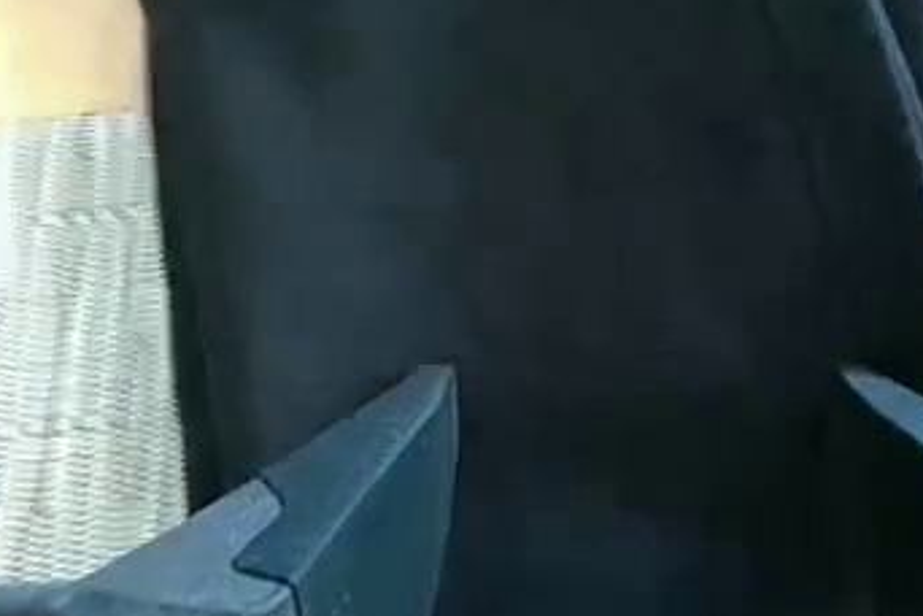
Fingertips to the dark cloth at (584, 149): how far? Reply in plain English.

Straight-line range from the fingertips to the dark cloth at (584, 149): 4.1 cm.

